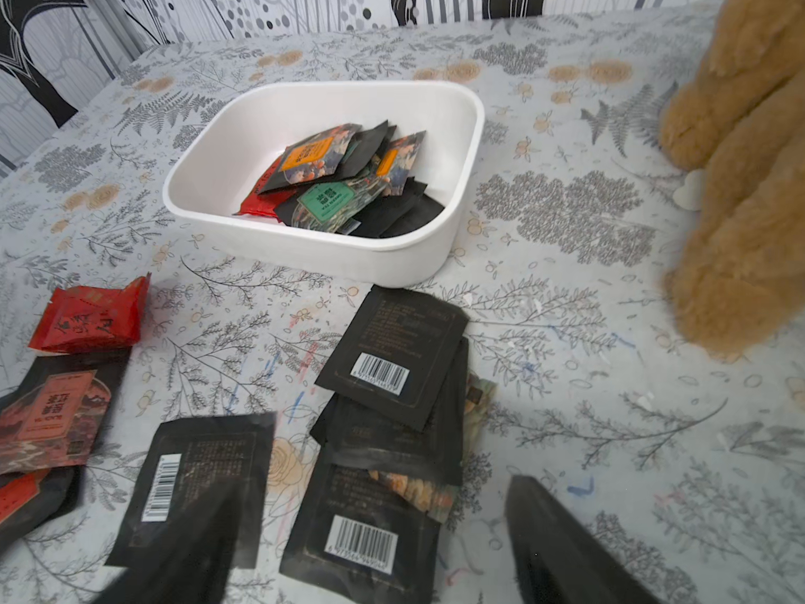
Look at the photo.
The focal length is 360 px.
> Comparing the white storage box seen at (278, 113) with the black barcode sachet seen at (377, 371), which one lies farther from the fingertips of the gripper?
The white storage box
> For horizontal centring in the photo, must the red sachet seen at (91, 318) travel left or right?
Right
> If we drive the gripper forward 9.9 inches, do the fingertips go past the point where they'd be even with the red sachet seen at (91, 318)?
Yes
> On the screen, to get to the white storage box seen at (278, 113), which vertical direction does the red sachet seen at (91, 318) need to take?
Up
